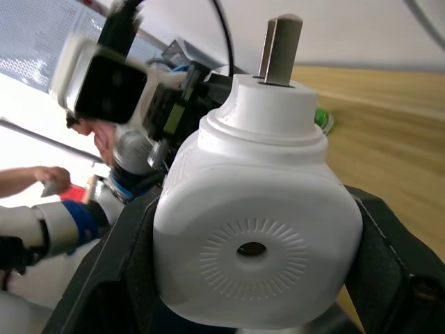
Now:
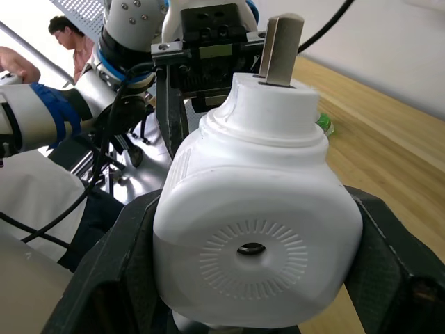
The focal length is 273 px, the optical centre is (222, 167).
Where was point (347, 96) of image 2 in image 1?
[337, 84]
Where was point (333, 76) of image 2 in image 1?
[319, 71]
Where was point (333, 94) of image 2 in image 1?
[324, 87]
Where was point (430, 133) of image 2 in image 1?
[430, 90]
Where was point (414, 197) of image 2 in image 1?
[435, 159]
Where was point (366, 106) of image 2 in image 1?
[358, 87]
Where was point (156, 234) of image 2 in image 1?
on the gripper
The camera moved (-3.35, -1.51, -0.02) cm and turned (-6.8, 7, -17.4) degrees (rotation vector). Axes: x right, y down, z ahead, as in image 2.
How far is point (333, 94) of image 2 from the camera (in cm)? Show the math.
In image 1: (324, 87)
Lens distortion: small
Without the rotation = (324, 87) rotated by (6.8, -7, 17.4) degrees = (314, 85)
Parallax in x = 314 - 333 = -19 px
Pixels from centre = 314 - 222 = 92 px
Depth = (focal length × move right - pixels from centre × move ahead) / parallax = (273 × (-3.35) - 92 × (-0.02)) / (-19) = (-914.55 - (-1.84)) / (-19) = -912.71 / (-19) = 48.0 cm
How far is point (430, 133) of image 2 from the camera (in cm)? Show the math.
In image 1: (430, 90)
Lens distortion: small
Without the rotation = (430, 90) rotated by (6.8, -7, 17.4) degrees = (403, 121)
Parallax in x = 403 - 430 = -27 px
Pixels from centre = 403 - 222 = 181 px
Depth = (focal length × move right - pixels from centre × move ahead) / parallax = (273 × (-3.35) - 181 × (-0.02)) / (-27) = (-914.55 - (-3.62)) / (-27) = -910.93 / (-27) = 33.7 cm
